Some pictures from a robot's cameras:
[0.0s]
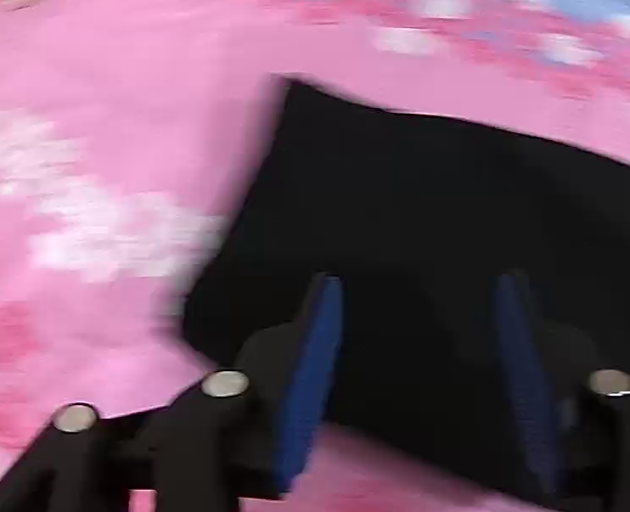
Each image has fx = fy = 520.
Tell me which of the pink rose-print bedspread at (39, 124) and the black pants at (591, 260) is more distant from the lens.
The pink rose-print bedspread.
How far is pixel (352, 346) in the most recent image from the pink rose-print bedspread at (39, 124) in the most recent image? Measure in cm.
Approximately 24.4 centimetres.
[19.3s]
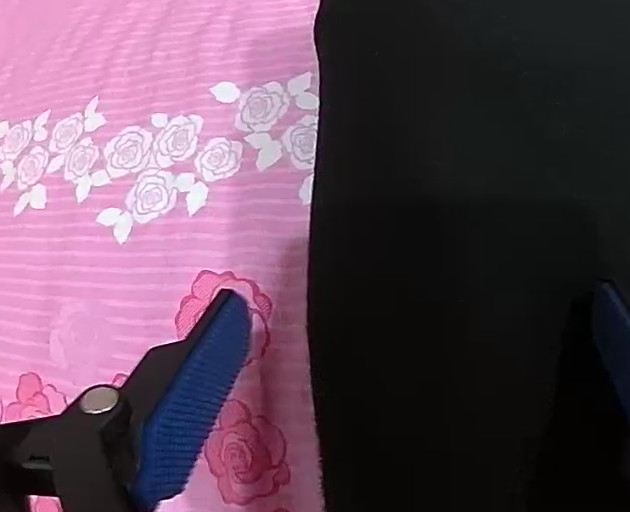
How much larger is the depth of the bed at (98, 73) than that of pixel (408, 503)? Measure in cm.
Approximately 14.1 centimetres.
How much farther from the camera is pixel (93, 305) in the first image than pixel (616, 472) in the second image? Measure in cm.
15.5 centimetres.
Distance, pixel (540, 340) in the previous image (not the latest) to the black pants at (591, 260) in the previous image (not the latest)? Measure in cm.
Approximately 17.0 centimetres.
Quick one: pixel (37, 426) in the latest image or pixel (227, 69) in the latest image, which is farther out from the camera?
Pixel (227, 69) in the latest image.
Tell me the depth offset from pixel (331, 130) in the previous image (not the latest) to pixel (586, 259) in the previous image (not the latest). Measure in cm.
Approximately -3.8 centimetres.
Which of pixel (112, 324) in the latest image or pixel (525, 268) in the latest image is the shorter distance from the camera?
Pixel (525, 268) in the latest image.
